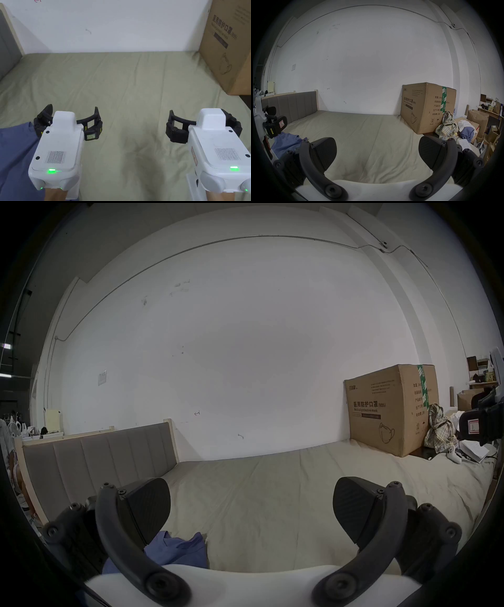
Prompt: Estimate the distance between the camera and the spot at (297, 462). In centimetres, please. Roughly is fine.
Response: 84 cm

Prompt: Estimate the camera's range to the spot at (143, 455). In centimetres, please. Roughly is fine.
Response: 73 cm

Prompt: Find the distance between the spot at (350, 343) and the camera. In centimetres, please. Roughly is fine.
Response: 110 cm

